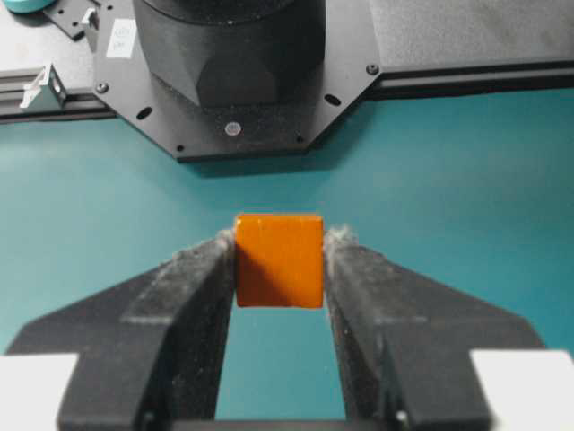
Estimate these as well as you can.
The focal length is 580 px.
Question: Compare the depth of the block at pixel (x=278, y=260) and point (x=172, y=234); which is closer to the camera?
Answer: the block at pixel (x=278, y=260)

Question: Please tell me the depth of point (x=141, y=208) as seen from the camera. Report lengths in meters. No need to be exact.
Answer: 0.38 m

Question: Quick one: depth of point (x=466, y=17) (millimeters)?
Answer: 437 mm

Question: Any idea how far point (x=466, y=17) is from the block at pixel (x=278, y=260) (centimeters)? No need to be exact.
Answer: 35 cm

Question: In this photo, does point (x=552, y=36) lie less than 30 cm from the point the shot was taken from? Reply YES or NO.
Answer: NO

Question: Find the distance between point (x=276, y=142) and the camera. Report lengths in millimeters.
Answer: 373 mm

